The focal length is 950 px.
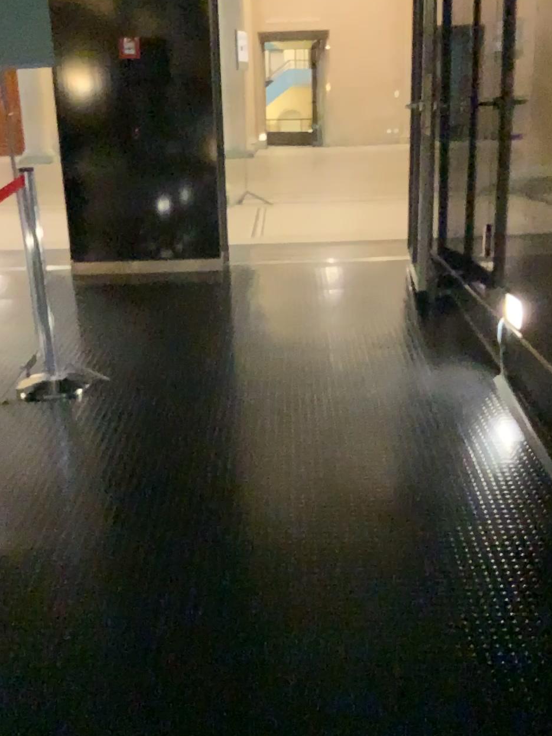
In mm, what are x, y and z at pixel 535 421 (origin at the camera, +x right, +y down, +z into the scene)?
(1058, 220, 3899)

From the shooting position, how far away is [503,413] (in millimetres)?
4065

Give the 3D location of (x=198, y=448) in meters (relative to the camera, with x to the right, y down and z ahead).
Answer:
(-0.31, 0.32, 3.82)

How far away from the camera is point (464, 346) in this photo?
16.2 feet

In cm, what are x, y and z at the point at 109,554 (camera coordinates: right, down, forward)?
(-53, 59, 301)

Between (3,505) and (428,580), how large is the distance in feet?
5.00

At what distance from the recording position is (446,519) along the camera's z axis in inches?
125

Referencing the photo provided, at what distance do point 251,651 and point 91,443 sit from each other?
1628 mm

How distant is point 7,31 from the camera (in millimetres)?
4028

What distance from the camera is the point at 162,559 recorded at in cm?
297

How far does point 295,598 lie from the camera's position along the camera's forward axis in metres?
2.74

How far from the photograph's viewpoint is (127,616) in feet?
8.77

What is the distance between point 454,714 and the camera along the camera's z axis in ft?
7.37

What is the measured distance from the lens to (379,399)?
4.27 metres
